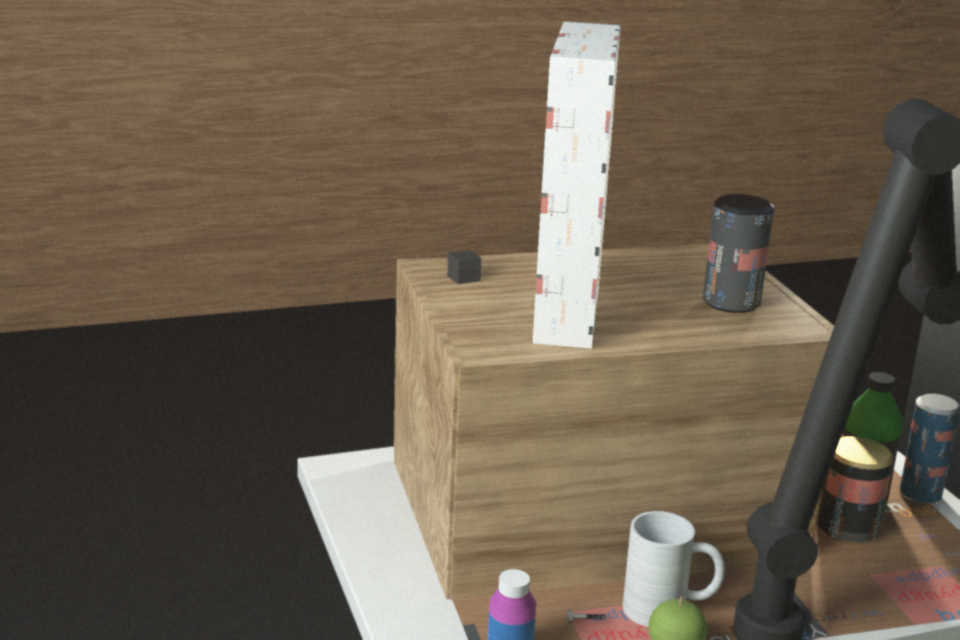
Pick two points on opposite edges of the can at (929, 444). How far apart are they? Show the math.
True span ≈ 14.1 cm
Edge pixels: (918, 503), (940, 395)
Apparent span = √((940 − 918)² + (503 − 395)²) = 110 px
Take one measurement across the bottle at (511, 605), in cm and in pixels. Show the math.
True span ≈ 4.5 cm
Edge pixels: (490, 605), (535, 605)
Apparent span = 535 − 490 = 45 px
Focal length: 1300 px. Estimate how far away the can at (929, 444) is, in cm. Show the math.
Depth = focal length × true span / apparent span = 1300 × 14.1 / 110 = 166.6 cm
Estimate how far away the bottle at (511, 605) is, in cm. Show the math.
Depth = focal length × true span / apparent span = 1300 × 4.5 / 45 = 130.0 cm
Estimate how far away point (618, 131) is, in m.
3.792
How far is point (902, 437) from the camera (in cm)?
202.0
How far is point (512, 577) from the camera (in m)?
1.290
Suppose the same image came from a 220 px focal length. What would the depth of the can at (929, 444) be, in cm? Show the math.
Depth = focal length × true span / apparent span = 220 × 14.1 / 110 = 28.2 cm
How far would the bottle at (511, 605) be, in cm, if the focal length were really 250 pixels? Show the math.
Depth = focal length × true span / apparent span = 250 × 4.5 / 45 = 25.0 cm
